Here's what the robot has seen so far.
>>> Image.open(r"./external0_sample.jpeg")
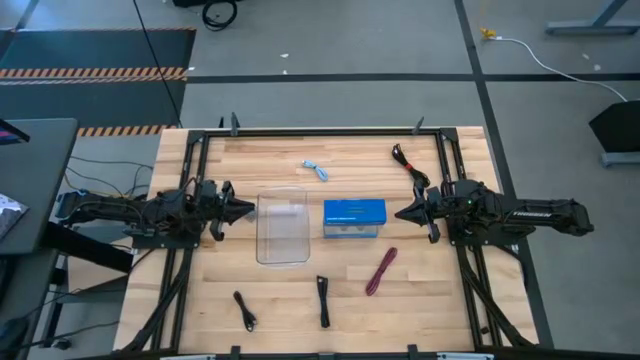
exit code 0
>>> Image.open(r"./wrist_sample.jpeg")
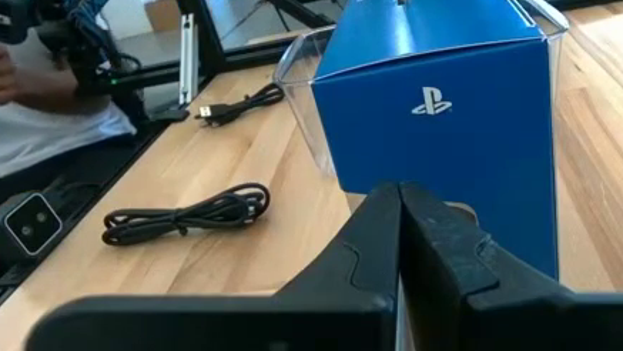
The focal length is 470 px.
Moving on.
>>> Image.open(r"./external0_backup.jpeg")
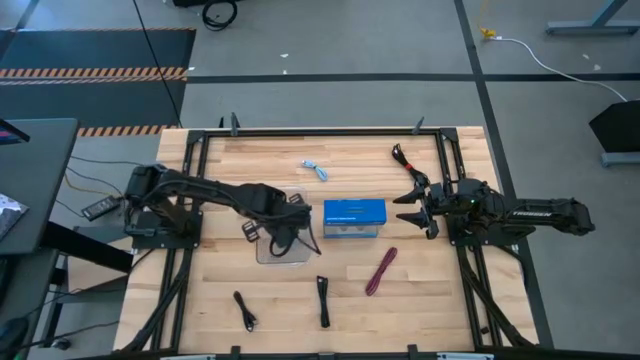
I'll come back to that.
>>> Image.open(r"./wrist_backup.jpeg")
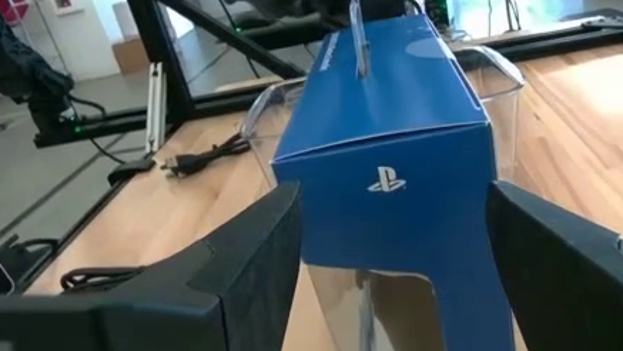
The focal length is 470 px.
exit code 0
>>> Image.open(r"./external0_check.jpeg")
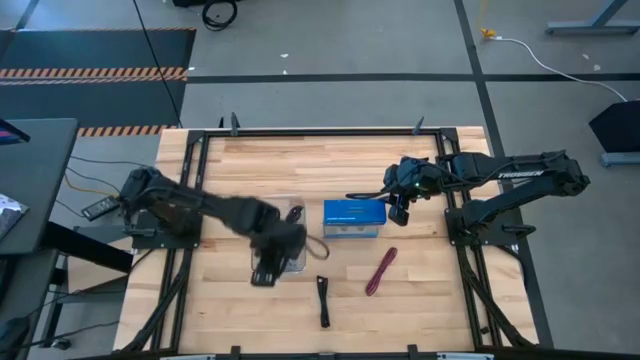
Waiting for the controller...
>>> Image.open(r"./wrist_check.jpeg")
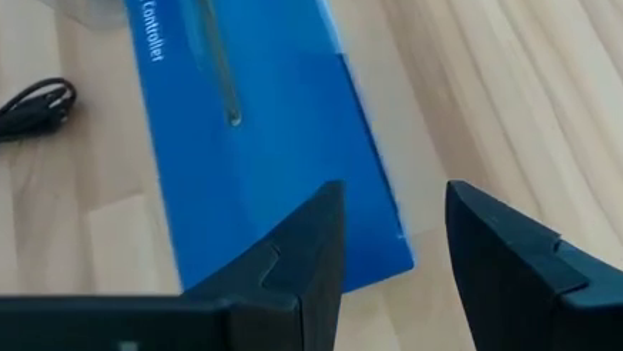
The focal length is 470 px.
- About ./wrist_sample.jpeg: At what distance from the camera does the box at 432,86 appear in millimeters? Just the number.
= 124
